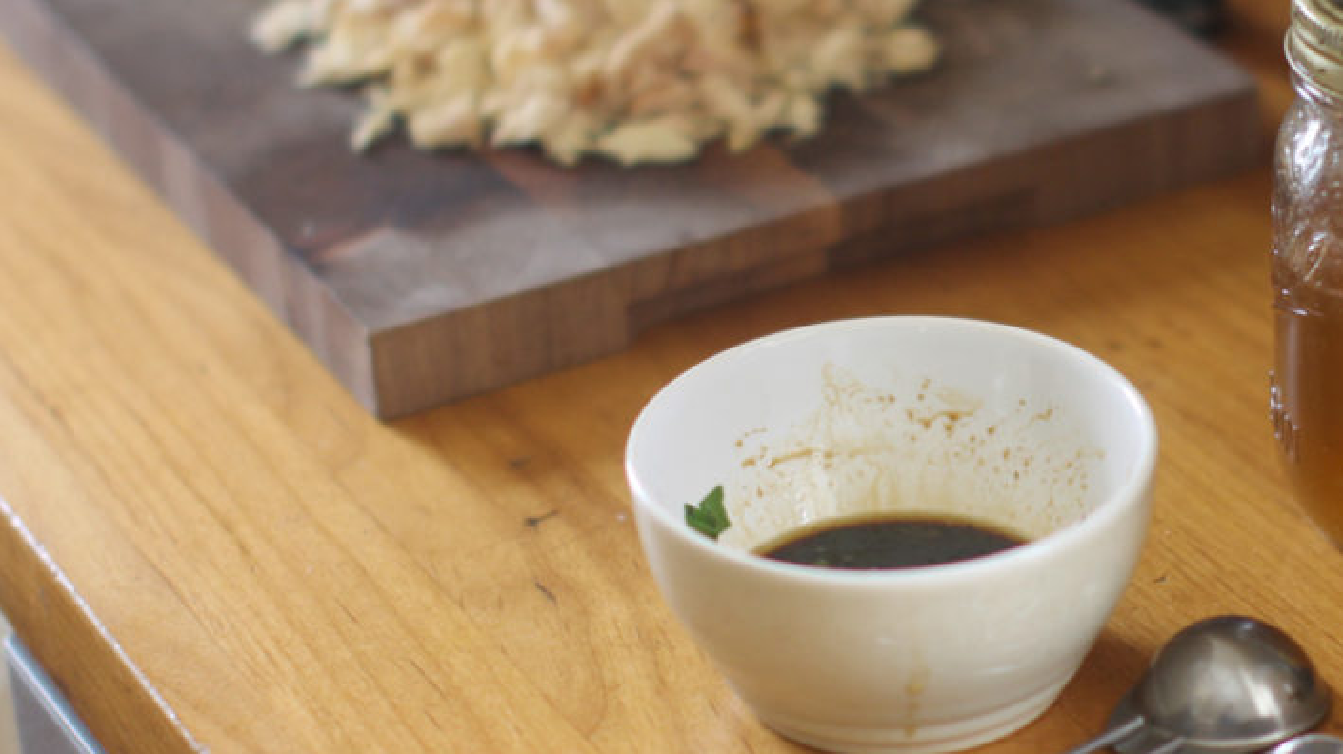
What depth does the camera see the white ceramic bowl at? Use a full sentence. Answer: From where the picture was taken, the white ceramic bowl is about 74.5cm away.
